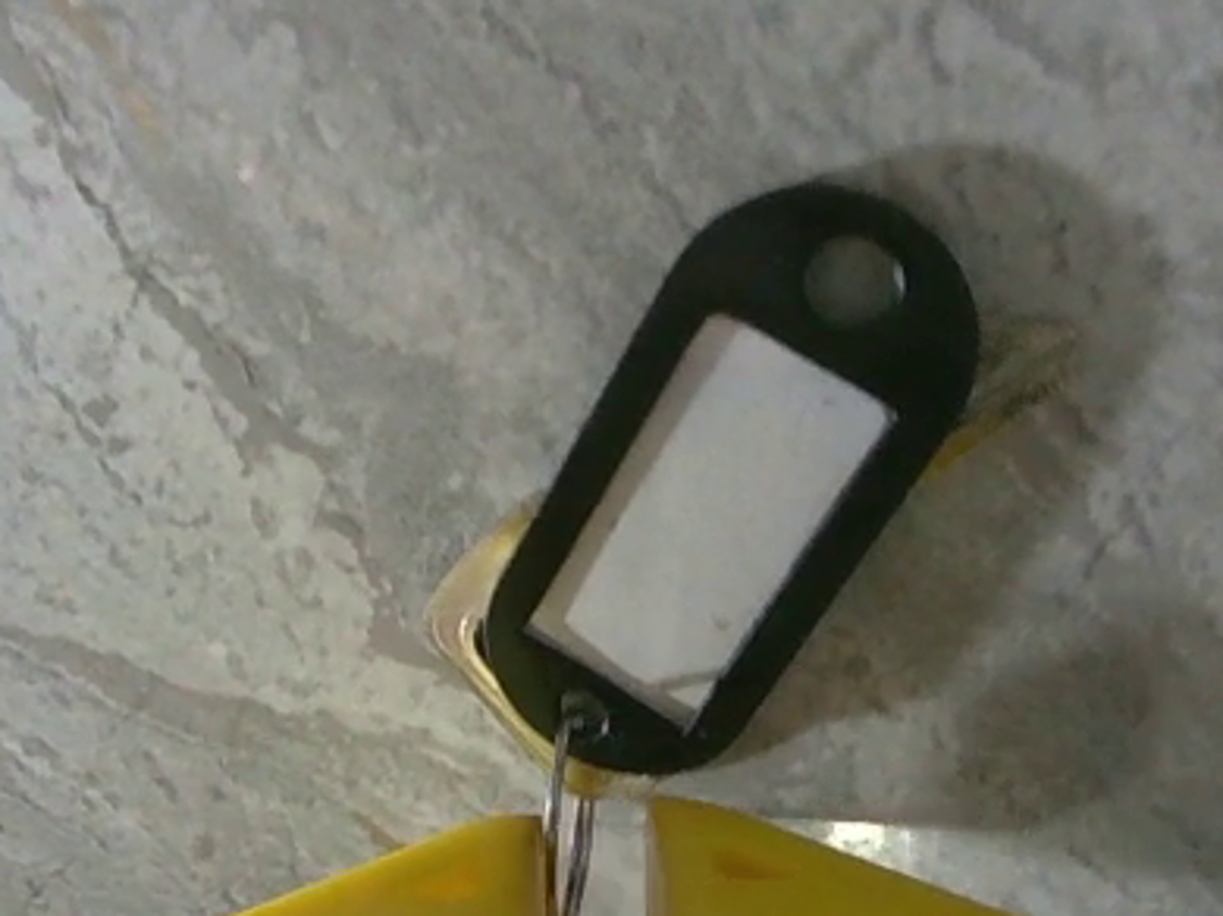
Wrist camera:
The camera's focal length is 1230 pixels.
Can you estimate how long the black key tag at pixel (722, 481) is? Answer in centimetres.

Roughly 4.8 centimetres.

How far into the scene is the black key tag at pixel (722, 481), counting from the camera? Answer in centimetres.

Roughly 8.7 centimetres.

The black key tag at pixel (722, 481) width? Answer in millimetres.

Roughly 21 millimetres.

